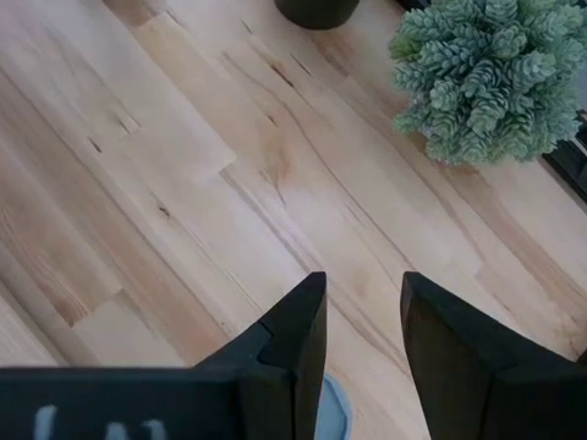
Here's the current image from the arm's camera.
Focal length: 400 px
Along the camera's viewing axis, the spot at (202, 175) is 332 mm out.
Relative to the camera, the spot at (186, 65) is deeper than the spot at (188, 325) by 52 mm.
In camera coordinates, the spot at (329, 136) has a depth of 348 mm.
By my estimate, the spot at (78, 103) is 339 mm from the camera.
